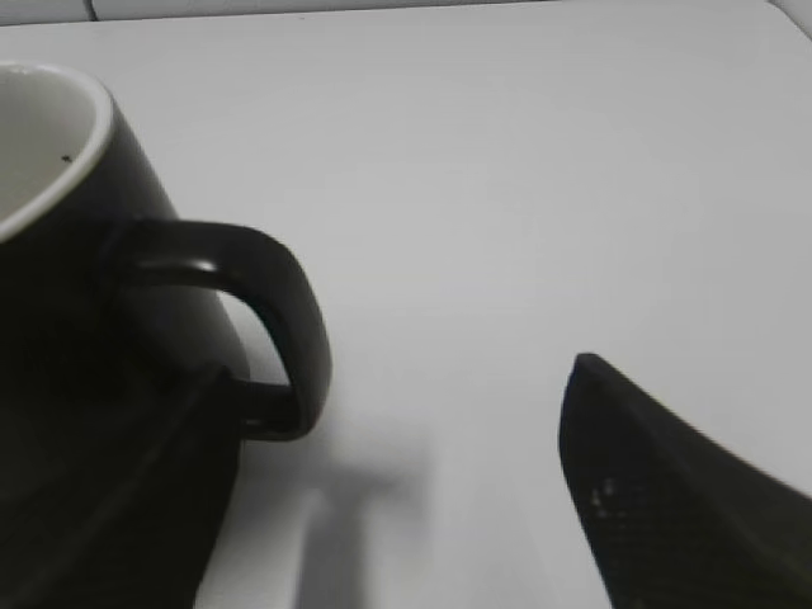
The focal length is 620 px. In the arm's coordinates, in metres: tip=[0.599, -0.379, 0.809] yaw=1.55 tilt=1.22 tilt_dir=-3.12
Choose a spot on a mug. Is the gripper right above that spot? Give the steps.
Mug: at (64, 291)
Going straight down, the gripper lands at: (418, 511)
Offset right in the image ≈ -0.050 m
Offset up in the image ≈ 0.002 m
Image right, in the arm's axes = (cos(yaw), sin(yaw)) = (cos(1.55), sin(1.55)) = (0.021, 1.000)
Image up, in the arm's axes = (-sin(yaw), cos(yaw)) = (-1.000, 0.021)
Move = offset right × image right + offset up × image up = -0.050 × (0.021, 1.000) + 0.002 × (-1.000, 0.021) = (-0.003, -0.050) m
Target = tip + move = (0.599, -0.379) + (-0.003, -0.050) = (0.596, -0.429) m
Distance to move = √((-0.003)² + (-0.050)²) = 0.050 m
Lined up (within 0.02 m)? 0.050 ≥ 0.02, so no
